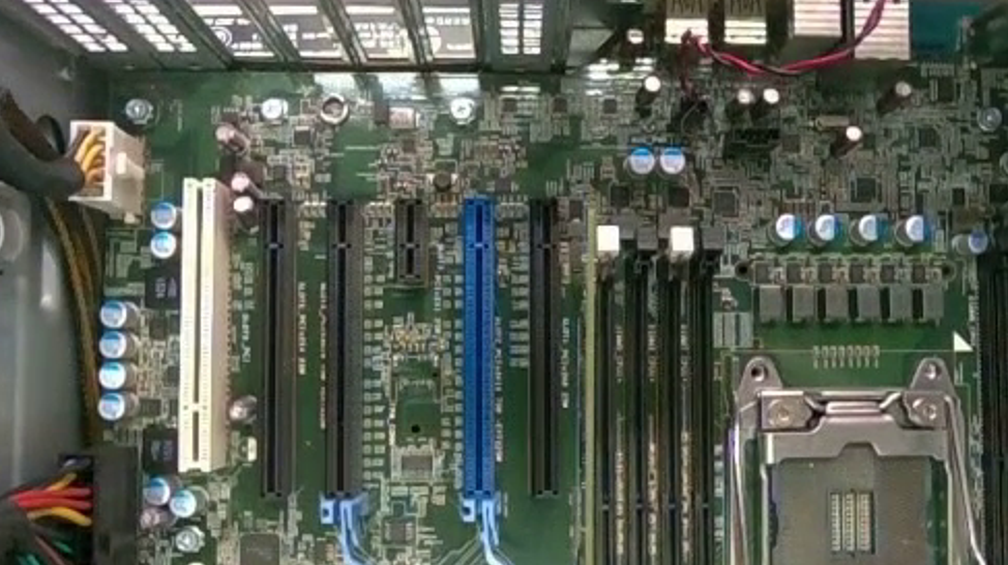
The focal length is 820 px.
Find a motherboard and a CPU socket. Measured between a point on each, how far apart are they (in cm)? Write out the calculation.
Motherboard: pixel (642, 344), depth: about 25.3 cm
CPU socket: pixel (853, 543), depth: about 25.2 cm
Gap across the image: about 9.0 cm
Depth gap = 25.3 - 25.2 = 0.1 cm
Total distance = sqrt(gap across the image^2 + depth gap^2) = sqrt(9.0^2 + 0.1^2) = 9.0 cm
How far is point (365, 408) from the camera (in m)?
0.250
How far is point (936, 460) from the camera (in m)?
0.253
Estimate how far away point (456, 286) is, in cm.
25.3
